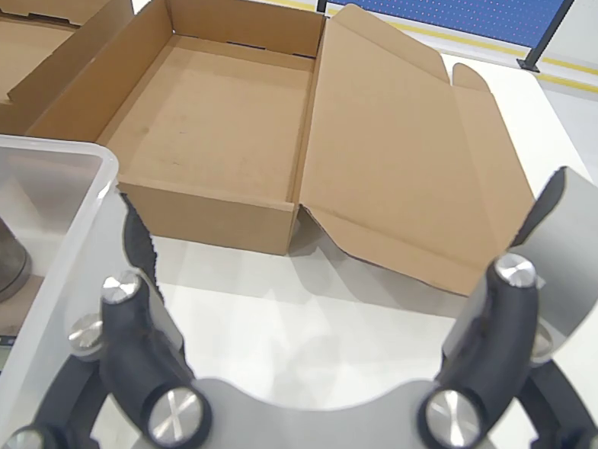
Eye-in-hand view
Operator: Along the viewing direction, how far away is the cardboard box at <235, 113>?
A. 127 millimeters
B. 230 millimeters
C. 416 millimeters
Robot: C
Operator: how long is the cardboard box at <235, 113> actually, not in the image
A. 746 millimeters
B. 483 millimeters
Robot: B
